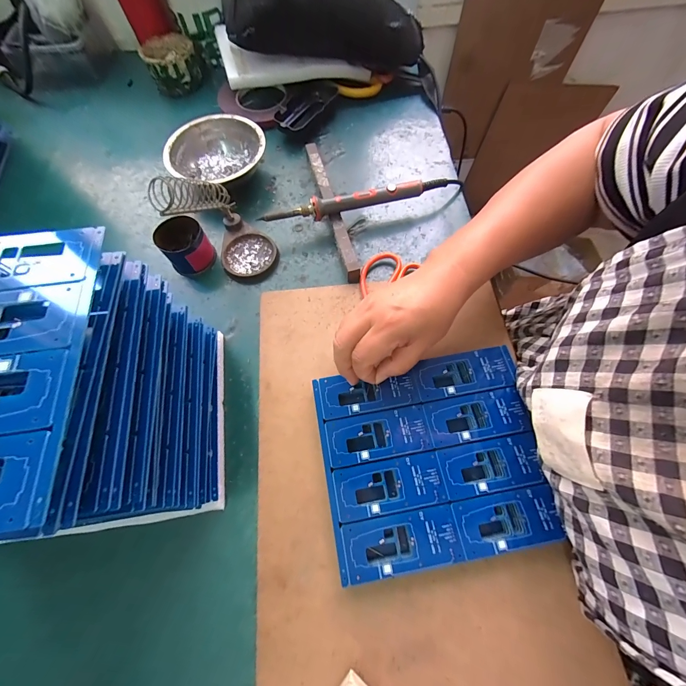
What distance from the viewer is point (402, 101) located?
1.540 ft

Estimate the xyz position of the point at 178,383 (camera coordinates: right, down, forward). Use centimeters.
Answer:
(-13.4, 3.3, 24.8)

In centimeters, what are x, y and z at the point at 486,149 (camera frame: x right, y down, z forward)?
(34.0, -45.7, 71.4)

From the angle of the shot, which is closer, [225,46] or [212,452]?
[212,452]

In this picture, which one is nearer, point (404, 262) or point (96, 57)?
point (404, 262)

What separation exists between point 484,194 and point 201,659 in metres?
0.976

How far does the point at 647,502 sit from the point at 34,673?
433 millimetres

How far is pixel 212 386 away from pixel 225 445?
5.8 cm

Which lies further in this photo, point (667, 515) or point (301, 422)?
point (301, 422)

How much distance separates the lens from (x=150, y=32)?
476mm

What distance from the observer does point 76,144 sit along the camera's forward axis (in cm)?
45.5

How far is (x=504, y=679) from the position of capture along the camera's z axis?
21.3 cm

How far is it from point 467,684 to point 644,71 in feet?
3.206

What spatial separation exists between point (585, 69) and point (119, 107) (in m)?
0.836

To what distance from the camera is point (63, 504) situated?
14.1 cm

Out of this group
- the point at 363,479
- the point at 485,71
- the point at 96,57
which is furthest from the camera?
the point at 485,71

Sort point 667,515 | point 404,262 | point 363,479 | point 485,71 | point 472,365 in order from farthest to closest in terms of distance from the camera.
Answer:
1. point 485,71
2. point 404,262
3. point 472,365
4. point 363,479
5. point 667,515

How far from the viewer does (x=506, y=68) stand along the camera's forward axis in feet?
1.888

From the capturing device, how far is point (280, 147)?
17.38 inches

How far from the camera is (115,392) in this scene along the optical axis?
0.185 m

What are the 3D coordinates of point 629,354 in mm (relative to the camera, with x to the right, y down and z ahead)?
(169, 7, 178)

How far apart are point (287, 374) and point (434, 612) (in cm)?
23.0

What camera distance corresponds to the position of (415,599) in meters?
0.236
